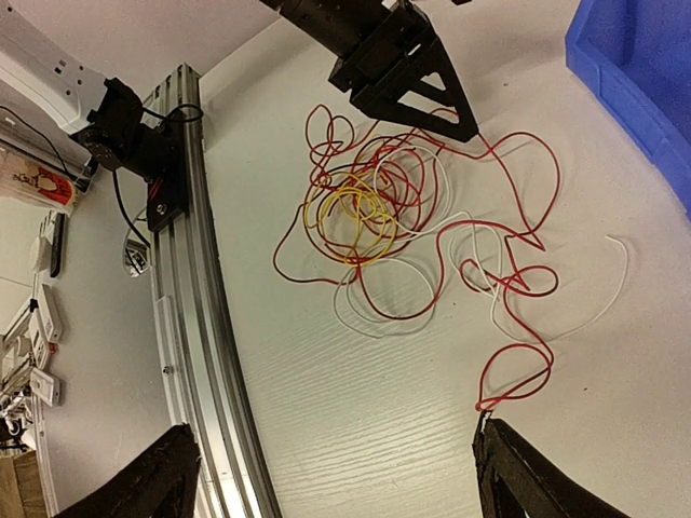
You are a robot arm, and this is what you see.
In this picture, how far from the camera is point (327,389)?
28.2 cm.
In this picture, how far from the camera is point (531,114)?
26.6 cm.
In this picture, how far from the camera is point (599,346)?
19.9 cm.
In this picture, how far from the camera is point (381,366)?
26.8 cm.
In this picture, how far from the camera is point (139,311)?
41.4 cm.
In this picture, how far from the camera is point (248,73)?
46.6 cm.
